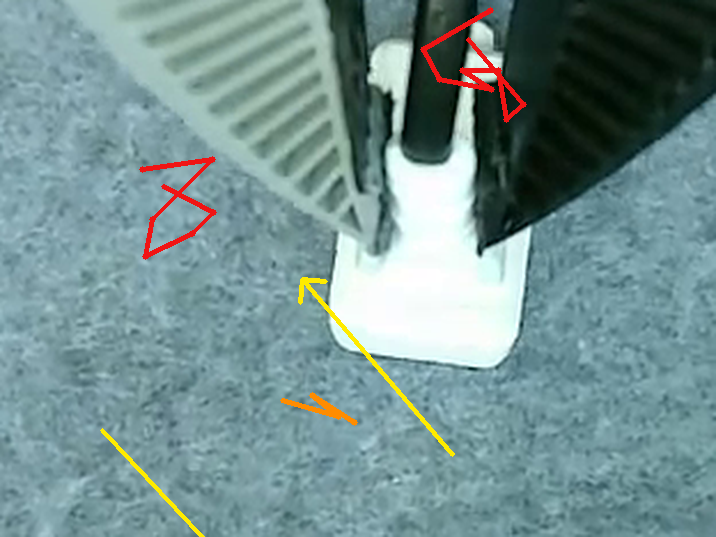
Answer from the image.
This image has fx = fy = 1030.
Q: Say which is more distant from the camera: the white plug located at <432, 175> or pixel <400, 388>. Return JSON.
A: {"result": "pixel <400, 388>"}
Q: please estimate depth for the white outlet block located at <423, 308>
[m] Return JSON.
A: {"result_m": 0.159}
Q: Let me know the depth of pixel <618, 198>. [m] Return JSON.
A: {"result_m": 0.179}
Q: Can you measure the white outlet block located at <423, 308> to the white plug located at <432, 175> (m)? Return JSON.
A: {"result_m": 0.037}
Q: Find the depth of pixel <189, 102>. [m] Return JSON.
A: {"result_m": 0.105}
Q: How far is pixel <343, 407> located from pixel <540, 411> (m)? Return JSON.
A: {"result_m": 0.033}
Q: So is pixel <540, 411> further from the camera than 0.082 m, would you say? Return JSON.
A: {"result": true}
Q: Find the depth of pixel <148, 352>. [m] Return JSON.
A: {"result_m": 0.176}
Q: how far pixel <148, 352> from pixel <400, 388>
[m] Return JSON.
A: {"result_m": 0.043}
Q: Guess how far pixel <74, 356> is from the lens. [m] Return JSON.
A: {"result_m": 0.176}
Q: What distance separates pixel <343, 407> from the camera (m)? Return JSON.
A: {"result_m": 0.172}
